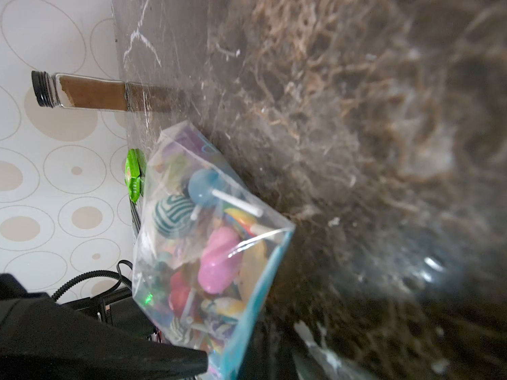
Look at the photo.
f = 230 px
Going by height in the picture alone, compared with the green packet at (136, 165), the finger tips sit lower.
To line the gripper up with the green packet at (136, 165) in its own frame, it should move 21.3 cm to the left and 2.7 cm down.
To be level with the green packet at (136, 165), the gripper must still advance 28.7 cm.
